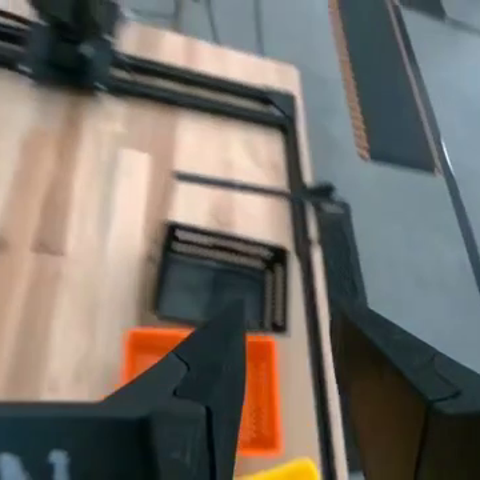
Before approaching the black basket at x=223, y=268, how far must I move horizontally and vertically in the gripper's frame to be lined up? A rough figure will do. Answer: Left 4 cm; down 17 cm.
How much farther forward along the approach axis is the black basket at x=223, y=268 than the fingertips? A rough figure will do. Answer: 41 cm.
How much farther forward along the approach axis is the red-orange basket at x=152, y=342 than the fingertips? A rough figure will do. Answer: 27 cm.
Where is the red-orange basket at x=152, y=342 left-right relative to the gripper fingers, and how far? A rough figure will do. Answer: Left 11 cm.
